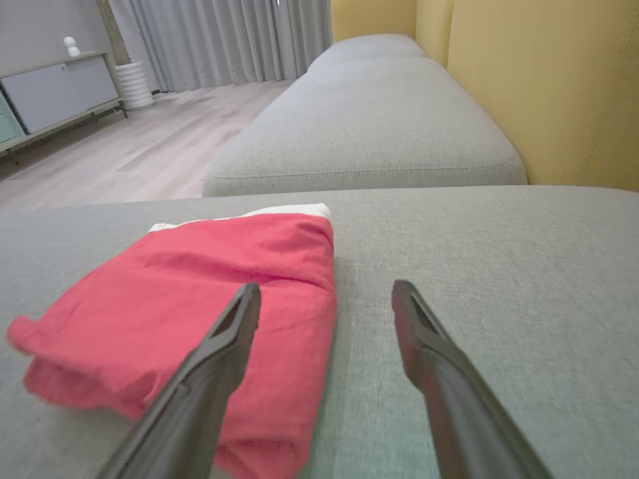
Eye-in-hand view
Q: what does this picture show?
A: a gripper is open over a grey sofa with a folded red cloth on it, with yellow cushioning and a living room behind.
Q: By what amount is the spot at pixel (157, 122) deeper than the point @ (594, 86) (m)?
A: 2.09 metres
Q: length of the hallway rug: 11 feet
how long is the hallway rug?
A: the hallway rug is 11 feet long.
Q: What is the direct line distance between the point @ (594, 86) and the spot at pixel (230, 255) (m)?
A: 0.50 metres
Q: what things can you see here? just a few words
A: cloth, sofa, gripper, cabinet, curtains, white pot
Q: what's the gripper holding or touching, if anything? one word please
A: nothing
